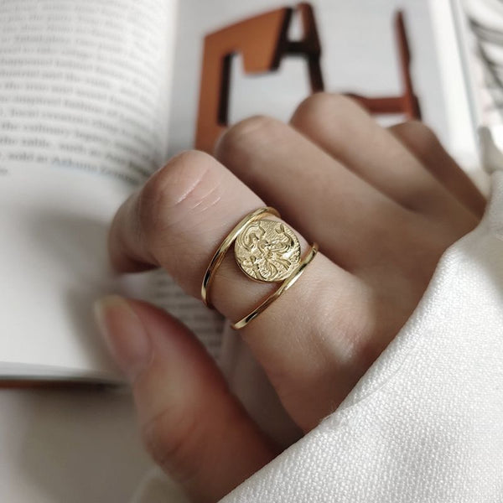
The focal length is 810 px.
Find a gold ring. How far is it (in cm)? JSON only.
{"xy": [228, 246], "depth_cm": 13.1}
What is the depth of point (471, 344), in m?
0.122
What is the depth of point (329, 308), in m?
0.131
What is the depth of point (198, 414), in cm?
13.5
